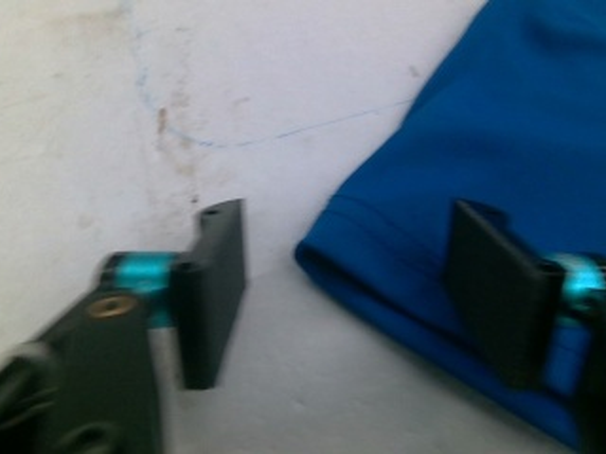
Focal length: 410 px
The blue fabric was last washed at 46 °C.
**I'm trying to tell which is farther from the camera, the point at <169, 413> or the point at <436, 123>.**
The point at <436, 123>.

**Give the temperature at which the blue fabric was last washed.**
46 °C

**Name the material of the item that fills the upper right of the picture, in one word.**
Fabric

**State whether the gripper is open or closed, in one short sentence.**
The gripper is open.

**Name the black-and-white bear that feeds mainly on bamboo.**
The giant panda

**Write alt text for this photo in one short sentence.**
A black robotic gripper hovers over a blue piece of fabric on a stained white surface.

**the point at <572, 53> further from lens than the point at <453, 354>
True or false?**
True.

